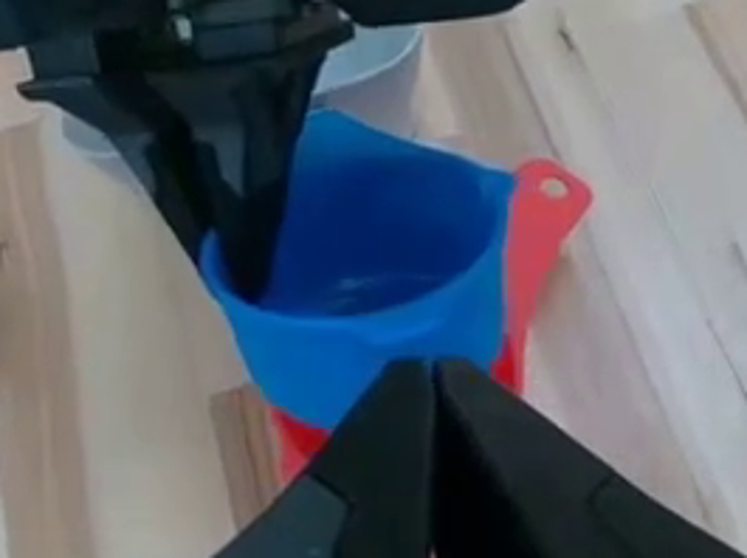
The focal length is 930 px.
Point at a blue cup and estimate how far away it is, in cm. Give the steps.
Position in the image: (384, 274)
Edges: (307, 423), (407, 142)
Size in the image = sqrt((407 - 307)^2 + (423 - 142)^2) = 298 px
True size ≈ 8.1 cm
Depth = focal length * true size / size in the image = 930 * 8.1 / 298 = 25.3 cm
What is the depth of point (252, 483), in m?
0.351
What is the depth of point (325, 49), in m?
0.231
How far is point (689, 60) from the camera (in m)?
0.394
